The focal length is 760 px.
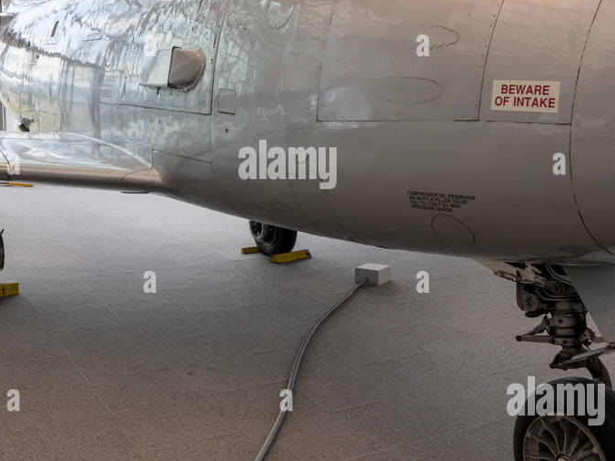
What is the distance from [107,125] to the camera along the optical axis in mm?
4290

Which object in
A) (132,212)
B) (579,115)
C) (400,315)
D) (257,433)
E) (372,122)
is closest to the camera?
(579,115)

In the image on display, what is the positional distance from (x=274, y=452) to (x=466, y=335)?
2.00 meters

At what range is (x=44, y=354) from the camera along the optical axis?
4430 mm

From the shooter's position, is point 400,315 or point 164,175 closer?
point 164,175

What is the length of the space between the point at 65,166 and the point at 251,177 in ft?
4.59

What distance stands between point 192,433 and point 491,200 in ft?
5.95

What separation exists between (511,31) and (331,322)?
10.2ft

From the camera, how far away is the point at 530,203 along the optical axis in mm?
2275

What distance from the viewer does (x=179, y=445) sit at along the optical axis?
10.8ft

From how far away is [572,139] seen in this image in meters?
2.13

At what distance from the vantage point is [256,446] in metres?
3.27

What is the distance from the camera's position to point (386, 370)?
165 inches

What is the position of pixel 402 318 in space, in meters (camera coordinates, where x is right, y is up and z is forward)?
(0.64, -0.59, 5.17)

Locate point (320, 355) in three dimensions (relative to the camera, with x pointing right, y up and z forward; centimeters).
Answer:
(7, -73, 446)

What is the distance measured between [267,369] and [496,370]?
1255 mm

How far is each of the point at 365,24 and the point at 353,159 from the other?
0.46 meters

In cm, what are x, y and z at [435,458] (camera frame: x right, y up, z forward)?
(53, -94, 318)

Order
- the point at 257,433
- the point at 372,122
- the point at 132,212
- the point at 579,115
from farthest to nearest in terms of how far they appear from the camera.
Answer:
1. the point at 132,212
2. the point at 257,433
3. the point at 372,122
4. the point at 579,115

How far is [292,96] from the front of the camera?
2.77 m

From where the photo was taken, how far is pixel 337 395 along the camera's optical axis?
3.85 metres

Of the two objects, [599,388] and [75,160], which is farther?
[75,160]

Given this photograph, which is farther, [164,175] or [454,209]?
[164,175]
